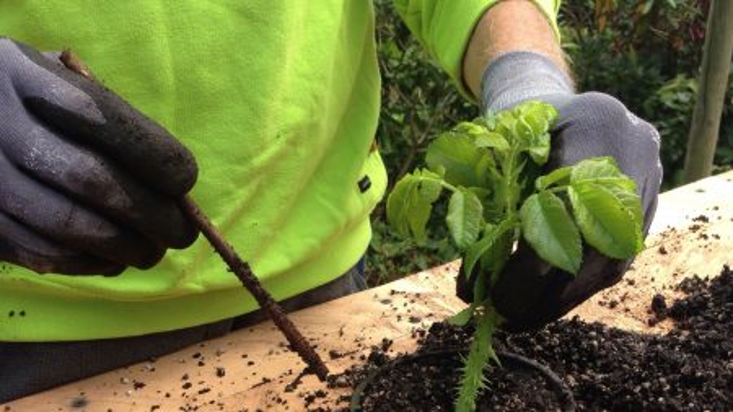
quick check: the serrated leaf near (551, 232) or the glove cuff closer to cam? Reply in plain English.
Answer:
Closer: the serrated leaf
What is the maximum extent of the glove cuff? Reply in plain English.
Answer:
Maybe 2.6 inches.
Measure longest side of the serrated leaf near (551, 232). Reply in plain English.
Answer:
Approximately 2.2 inches.
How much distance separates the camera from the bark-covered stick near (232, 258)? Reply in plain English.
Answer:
It's 41.1 inches away.
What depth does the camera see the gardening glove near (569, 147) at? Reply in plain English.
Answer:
The depth is 41.0 inches.
